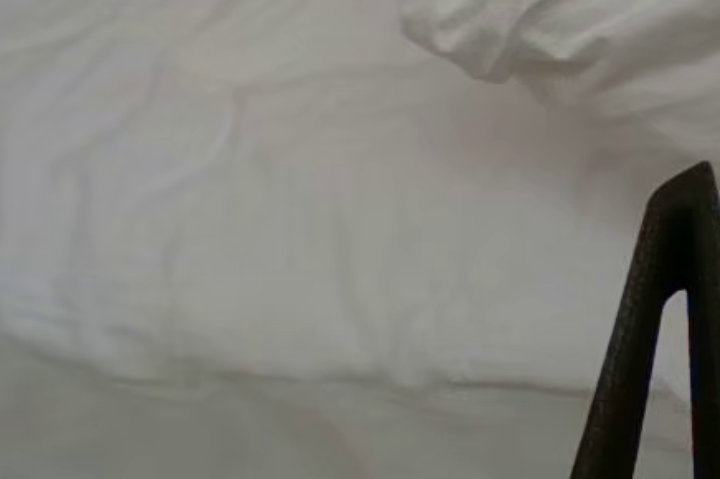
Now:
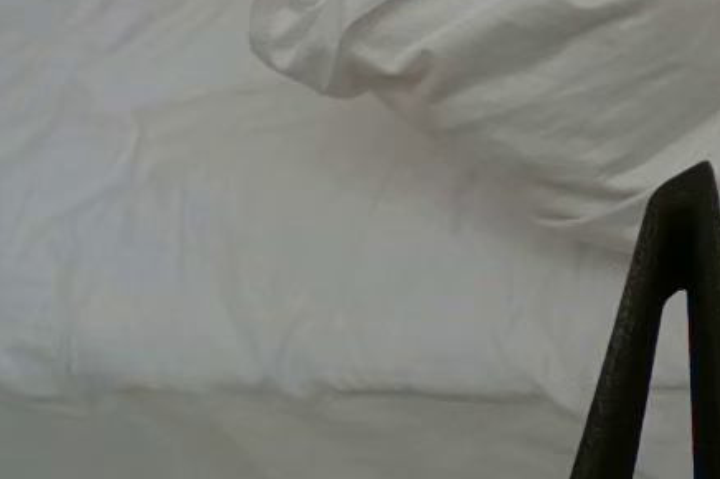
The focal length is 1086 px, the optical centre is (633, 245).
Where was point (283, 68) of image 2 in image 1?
[444, 51]
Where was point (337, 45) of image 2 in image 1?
[510, 29]
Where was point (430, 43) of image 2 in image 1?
[605, 30]
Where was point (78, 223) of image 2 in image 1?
[180, 203]
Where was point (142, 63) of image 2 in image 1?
[235, 42]
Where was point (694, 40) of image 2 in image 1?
out of view
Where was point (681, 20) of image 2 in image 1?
out of view
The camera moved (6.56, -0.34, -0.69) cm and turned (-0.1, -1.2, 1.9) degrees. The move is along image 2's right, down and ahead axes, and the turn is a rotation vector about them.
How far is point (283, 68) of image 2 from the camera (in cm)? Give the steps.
In image 1: (444, 51)
Lens distortion: small
Corrected for the turn = (444, 51) rotated by (0.1, 1.2, -1.9) degrees = (461, 56)
Parallax in x = 461 − 283 = 178 px
Pixels from centre = 461 − 633 = -172 px
Depth = (focal length × move right − pixels from centre × move ahead) / parallax = (1086 × 6.56 − (-172) × (-0.69)) / 178 = (7124.16 − 118.68) / 178 = 7005.48 / 178 = 39.4 cm
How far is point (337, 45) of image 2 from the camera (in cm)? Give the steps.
In image 1: (510, 29)
Lens distortion: small
Corrected for the turn = (510, 29) rotated by (0.1, 1.2, -1.9) degrees = (526, 31)
Parallax in x = 526 − 337 = 189 px
Pixels from centre = 526 − 633 = -107 px
Depth = (focal length × move right − pixels from centre × move ahead) / parallax = (1086 × 6.56 − (-107) × (-0.69)) / 189 = (7124.16 − 73.83) / 189 = 7050.33 / 189 = 37.3 cm
